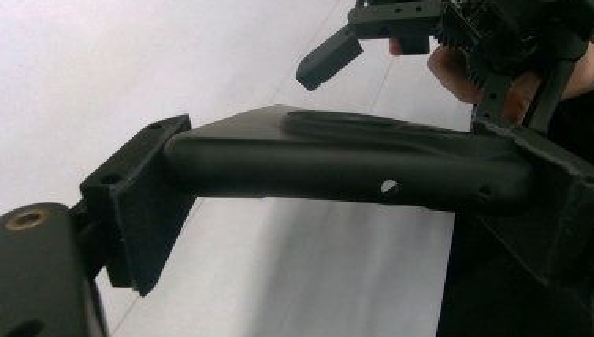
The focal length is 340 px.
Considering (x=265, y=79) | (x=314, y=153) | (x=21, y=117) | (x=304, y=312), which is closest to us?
(x=314, y=153)

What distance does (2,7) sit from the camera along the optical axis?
0.31 metres

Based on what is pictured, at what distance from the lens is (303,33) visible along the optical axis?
1.275 feet

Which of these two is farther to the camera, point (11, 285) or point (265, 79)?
point (265, 79)

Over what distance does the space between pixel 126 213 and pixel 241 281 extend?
0.18 m

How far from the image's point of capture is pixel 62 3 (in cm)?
33.2

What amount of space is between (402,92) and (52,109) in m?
0.33

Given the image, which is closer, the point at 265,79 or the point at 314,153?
the point at 314,153

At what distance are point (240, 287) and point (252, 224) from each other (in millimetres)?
47

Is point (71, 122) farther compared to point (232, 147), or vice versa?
point (71, 122)

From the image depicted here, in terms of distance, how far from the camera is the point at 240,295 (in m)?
0.24

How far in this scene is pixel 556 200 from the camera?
0.07 m

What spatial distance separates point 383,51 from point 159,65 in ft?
0.82

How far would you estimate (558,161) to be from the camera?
7.1 centimetres

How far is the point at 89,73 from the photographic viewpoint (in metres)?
0.30

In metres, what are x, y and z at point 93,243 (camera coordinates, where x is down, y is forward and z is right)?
(0.015, 0.071, -0.042)

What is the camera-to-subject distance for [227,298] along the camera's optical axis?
234mm

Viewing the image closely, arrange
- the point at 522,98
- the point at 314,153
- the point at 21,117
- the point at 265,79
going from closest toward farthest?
the point at 314,153
the point at 522,98
the point at 21,117
the point at 265,79

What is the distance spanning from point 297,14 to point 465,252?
0.32m

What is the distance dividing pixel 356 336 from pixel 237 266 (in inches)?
3.83

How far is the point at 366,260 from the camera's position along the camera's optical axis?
0.880 ft

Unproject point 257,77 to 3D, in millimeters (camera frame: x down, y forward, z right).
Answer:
(-90, 340, -39)

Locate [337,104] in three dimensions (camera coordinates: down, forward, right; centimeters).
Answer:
(-6.5, 34.5, 4.2)
